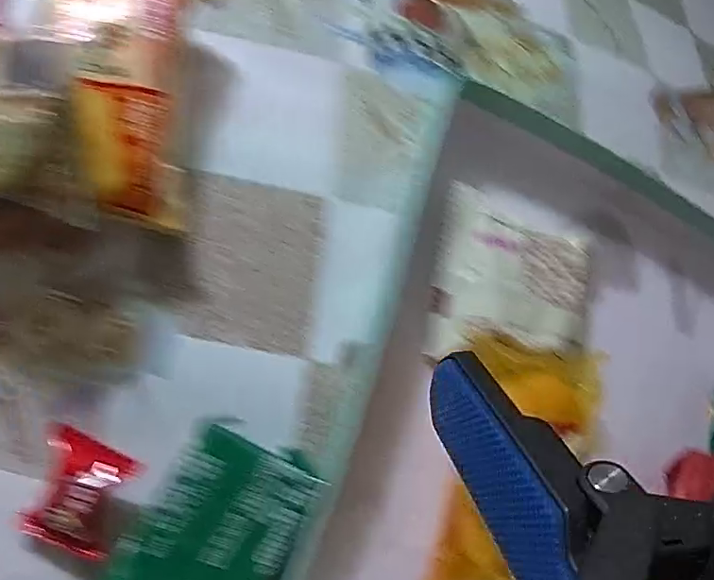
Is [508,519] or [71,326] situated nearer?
[508,519]

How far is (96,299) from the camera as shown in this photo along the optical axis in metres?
0.18

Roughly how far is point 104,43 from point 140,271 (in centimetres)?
7.9

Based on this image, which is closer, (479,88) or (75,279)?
(75,279)

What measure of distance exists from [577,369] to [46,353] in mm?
196

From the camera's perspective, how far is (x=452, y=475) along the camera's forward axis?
0.710ft

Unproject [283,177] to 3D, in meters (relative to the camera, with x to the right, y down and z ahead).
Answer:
(-0.027, -0.042, 0.212)

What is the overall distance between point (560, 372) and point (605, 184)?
98mm

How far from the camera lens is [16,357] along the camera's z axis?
0.17 m

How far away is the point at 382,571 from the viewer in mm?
201

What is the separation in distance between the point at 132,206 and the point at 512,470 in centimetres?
14.0

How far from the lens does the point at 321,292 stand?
21.1 centimetres

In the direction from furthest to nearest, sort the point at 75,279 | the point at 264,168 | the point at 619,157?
the point at 619,157 → the point at 264,168 → the point at 75,279

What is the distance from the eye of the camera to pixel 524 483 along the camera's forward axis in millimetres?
87

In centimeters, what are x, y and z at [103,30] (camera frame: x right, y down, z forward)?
(-8.0, -8.4, 16.1)

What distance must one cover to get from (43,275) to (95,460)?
0.217 feet

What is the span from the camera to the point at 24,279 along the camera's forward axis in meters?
0.17

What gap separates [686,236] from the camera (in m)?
0.28

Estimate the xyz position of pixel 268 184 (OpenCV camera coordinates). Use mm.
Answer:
(-32, -39, 209)

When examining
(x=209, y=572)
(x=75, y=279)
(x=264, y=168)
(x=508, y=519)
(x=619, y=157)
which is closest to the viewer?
(x=508, y=519)

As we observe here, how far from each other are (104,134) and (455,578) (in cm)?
20.1

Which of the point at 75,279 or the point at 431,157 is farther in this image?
the point at 431,157

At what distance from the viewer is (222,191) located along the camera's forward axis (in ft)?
0.67
